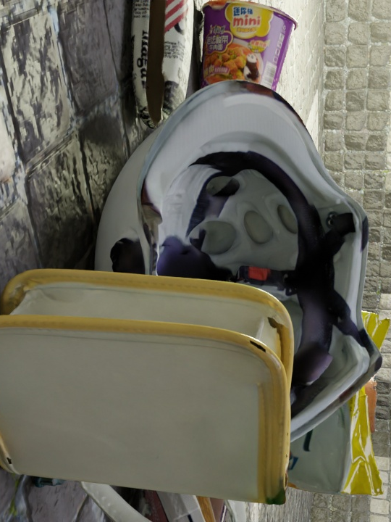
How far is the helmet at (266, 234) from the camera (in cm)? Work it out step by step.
Opposite edges: (132, 154), (378, 371)
Physical size ~ 25.2 cm
Size in pixels = sqrt((378 - 132)**2 + (371 - 154)**2) = 328 px
Focal length ~ 660 px
Distance from the camera = focal length * physical size / size in pixels = 660 * 25.2 / 328 = 50.7 cm
